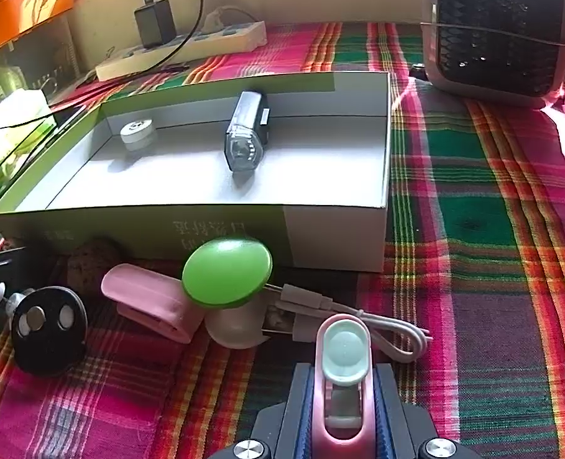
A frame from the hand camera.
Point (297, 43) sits 0.453 meters from the camera.
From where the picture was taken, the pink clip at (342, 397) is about 0.099 meters away.
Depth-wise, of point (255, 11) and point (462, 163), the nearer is point (462, 163).
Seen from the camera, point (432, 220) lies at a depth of 0.178 meters.
